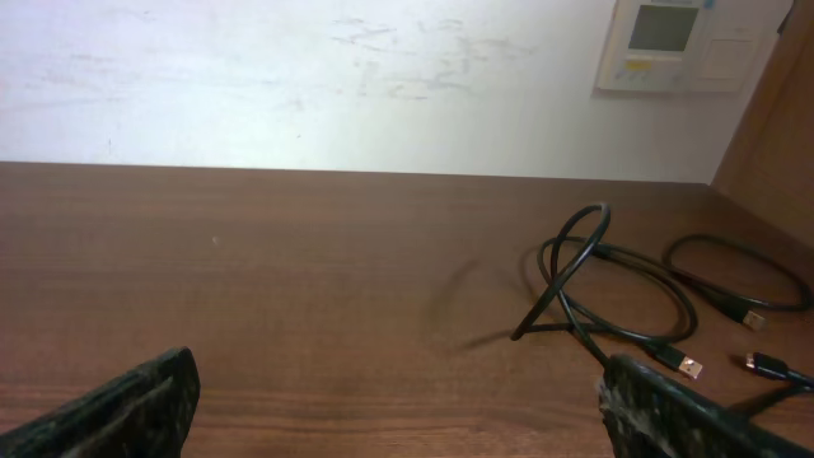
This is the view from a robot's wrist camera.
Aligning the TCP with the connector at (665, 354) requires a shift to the right.
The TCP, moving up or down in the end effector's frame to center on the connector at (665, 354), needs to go 158mm down.
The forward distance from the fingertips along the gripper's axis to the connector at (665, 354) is 186mm.
